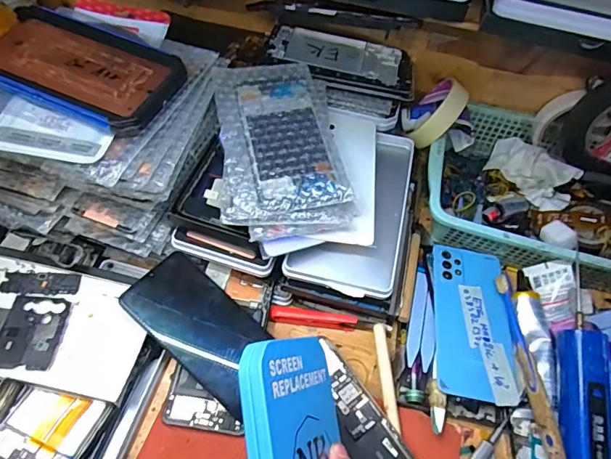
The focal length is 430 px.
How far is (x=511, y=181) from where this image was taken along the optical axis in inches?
20.09

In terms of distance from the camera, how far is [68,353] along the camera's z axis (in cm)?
37.3

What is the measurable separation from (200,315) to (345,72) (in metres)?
0.286

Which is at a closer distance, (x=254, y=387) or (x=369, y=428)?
(x=254, y=387)

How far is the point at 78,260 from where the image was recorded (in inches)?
17.18

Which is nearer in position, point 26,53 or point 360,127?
point 26,53

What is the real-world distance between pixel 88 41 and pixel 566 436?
0.540 m

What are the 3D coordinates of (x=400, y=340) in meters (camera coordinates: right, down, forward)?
(0.093, 0.109, 0.424)

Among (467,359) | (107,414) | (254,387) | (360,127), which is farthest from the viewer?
(360,127)

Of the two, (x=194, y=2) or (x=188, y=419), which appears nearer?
(x=188, y=419)

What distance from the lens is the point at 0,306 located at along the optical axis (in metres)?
0.388

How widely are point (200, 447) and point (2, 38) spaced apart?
15.27 inches

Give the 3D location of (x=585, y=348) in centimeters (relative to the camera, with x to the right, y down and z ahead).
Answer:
(23.9, 10.1, 37.0)

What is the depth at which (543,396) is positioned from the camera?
0.375 meters

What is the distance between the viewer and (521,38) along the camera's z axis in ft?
1.466

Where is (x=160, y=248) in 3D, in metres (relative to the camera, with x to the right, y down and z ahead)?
(-0.138, 0.018, 0.412)

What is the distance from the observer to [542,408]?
1.218ft

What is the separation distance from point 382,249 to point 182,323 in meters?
0.193

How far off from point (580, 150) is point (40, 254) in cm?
57.1

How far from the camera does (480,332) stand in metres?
0.409

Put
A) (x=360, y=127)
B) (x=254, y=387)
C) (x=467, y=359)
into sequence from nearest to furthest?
(x=254, y=387) < (x=467, y=359) < (x=360, y=127)

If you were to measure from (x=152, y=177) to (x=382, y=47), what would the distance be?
0.972ft

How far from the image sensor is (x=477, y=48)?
472mm
